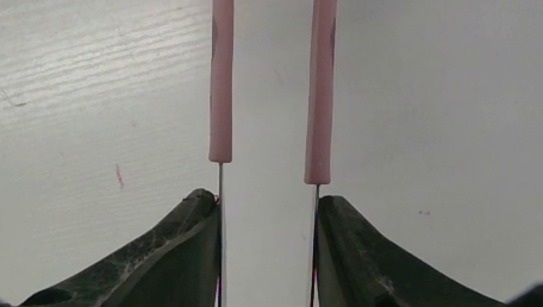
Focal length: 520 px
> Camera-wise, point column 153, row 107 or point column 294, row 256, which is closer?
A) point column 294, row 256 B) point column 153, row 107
B) point column 153, row 107
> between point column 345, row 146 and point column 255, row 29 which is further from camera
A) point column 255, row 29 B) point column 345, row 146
B) point column 345, row 146
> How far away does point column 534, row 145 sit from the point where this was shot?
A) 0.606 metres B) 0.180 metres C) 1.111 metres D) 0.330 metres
D) 0.330 metres
